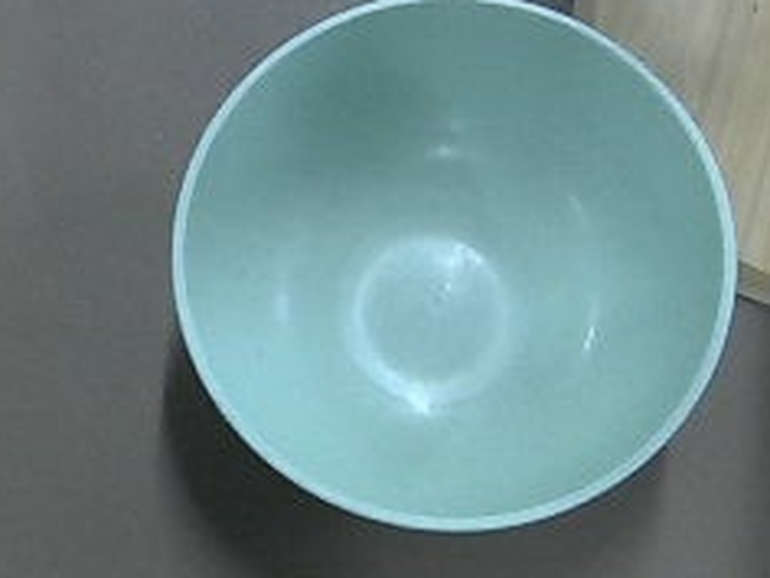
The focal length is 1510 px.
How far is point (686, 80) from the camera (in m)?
0.41
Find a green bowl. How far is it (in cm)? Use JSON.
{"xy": [458, 246], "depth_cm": 41.0}
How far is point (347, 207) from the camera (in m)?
0.41
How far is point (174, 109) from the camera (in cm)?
43.4
